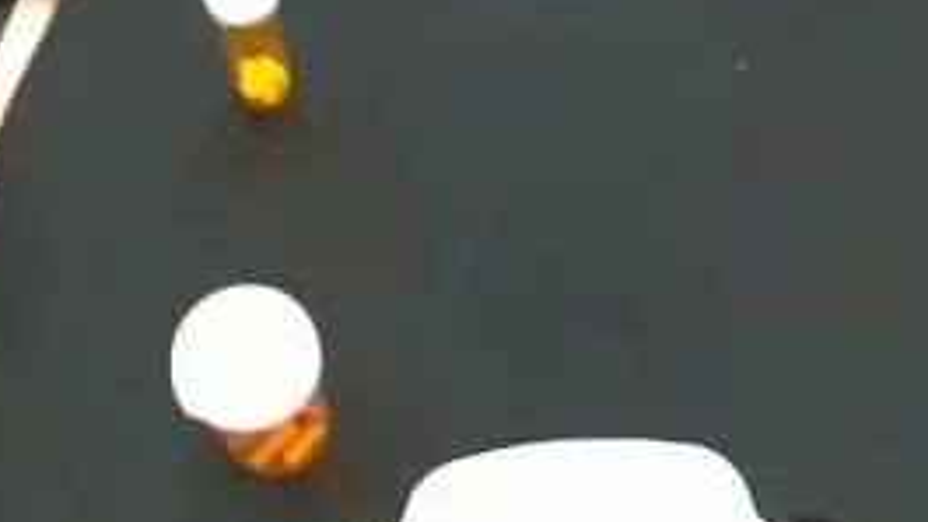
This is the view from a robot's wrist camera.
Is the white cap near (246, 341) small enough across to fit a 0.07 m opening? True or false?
True

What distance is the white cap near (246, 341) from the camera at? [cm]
~34.8 cm

